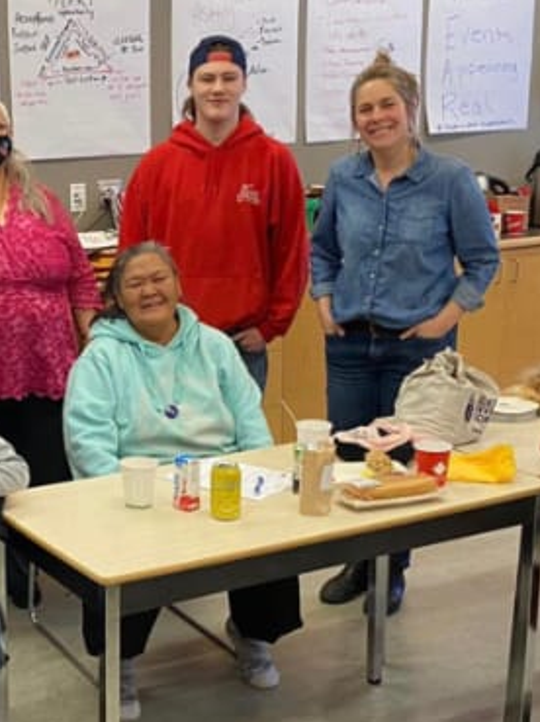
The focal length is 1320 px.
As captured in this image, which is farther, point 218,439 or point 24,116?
point 24,116

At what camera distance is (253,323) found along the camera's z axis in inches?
153

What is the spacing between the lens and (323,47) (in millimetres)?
5562

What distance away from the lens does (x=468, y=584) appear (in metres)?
4.26

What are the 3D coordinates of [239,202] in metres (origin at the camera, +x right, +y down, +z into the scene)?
(-0.09, -0.45, 3.78)

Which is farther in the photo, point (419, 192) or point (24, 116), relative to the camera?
point (24, 116)

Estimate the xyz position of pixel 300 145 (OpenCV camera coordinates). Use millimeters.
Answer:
(127, -908, 5628)

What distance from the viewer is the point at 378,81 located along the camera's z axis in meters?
3.56

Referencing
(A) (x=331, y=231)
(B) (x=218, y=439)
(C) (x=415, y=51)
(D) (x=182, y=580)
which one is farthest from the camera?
(C) (x=415, y=51)

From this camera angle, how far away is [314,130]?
5626mm

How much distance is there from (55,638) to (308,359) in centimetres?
199

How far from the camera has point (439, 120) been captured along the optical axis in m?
6.01

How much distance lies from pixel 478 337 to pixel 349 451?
270 cm

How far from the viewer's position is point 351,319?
3751 millimetres

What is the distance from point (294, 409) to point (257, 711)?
2.06 meters

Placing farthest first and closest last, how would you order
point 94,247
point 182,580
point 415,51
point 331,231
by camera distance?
1. point 415,51
2. point 94,247
3. point 331,231
4. point 182,580

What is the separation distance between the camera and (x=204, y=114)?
375cm

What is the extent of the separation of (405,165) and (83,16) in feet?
5.97

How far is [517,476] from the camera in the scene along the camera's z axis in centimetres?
306

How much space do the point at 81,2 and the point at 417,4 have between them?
159cm

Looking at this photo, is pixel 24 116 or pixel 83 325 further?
pixel 24 116

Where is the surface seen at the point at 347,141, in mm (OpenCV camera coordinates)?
(330, -940, 5728)

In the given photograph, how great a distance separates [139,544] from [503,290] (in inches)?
137
